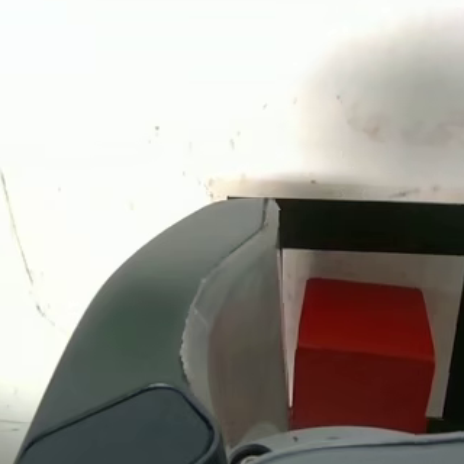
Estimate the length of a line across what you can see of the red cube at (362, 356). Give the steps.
True size ≈ 3.9 cm
Endpoints: (297, 352), (434, 361)
Apparent size = √((434 - 297)² + (361 - 352)²) = 137 px
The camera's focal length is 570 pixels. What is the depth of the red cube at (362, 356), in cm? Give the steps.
Depth = focal length × true size / apparent size = 570 × 3.9 / 137 = 16.2 cm
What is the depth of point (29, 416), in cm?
24.7
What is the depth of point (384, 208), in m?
0.182
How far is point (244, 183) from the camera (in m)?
0.185
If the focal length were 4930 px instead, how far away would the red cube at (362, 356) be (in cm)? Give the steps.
Depth = focal length × true size / apparent size = 4930 × 3.9 / 137 = 140.3 cm
